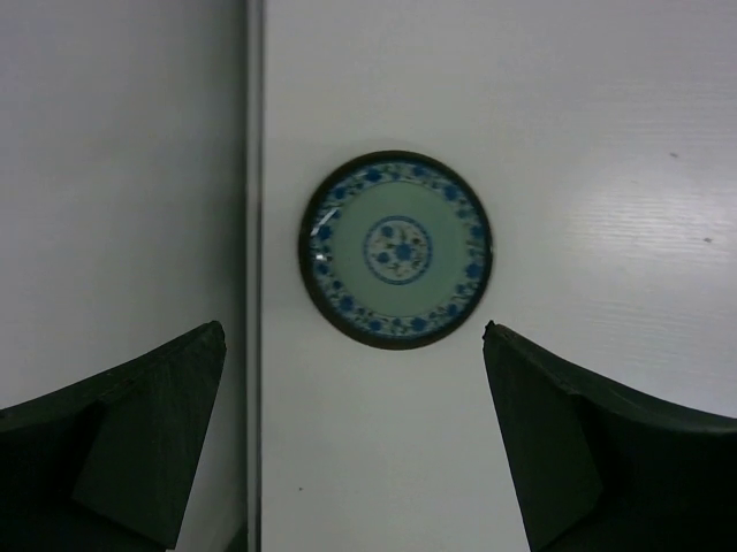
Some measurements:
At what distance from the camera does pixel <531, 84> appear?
31.4 cm
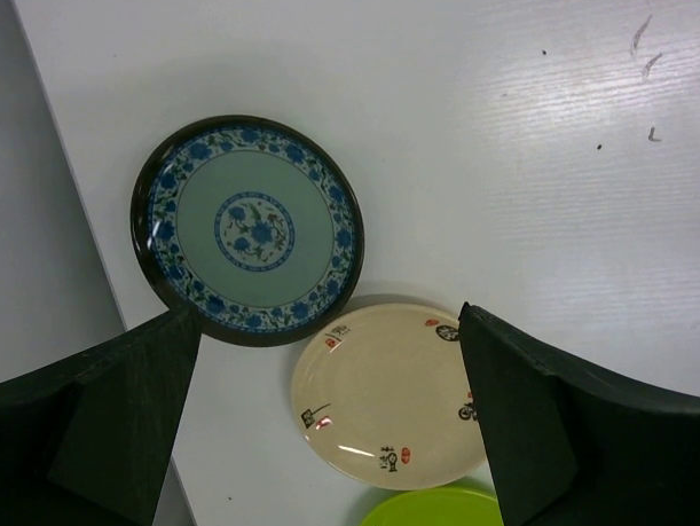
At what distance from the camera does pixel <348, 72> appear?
25.8 cm
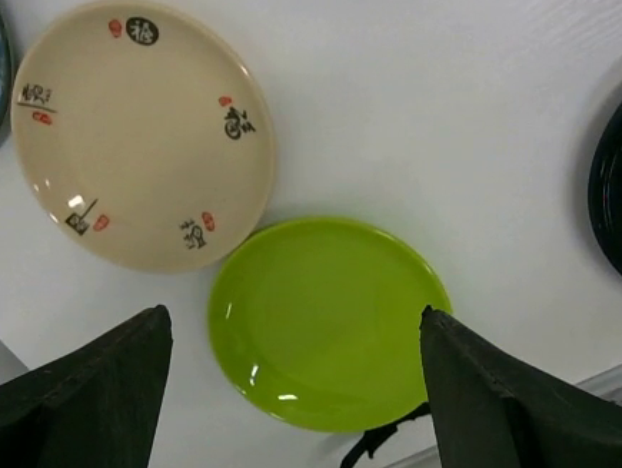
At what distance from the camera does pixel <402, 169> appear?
31.2 cm
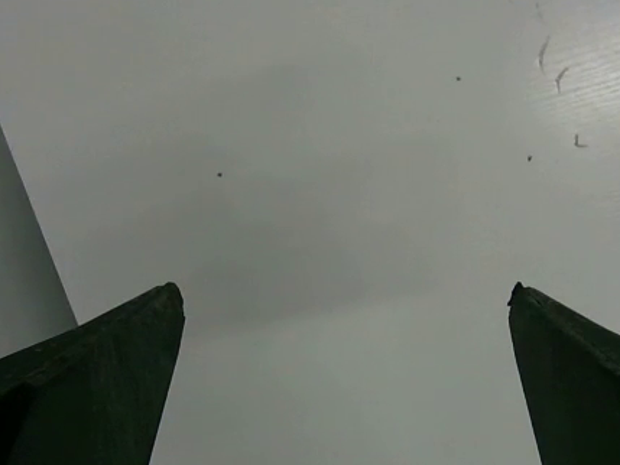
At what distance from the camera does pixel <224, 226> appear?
37.9 cm
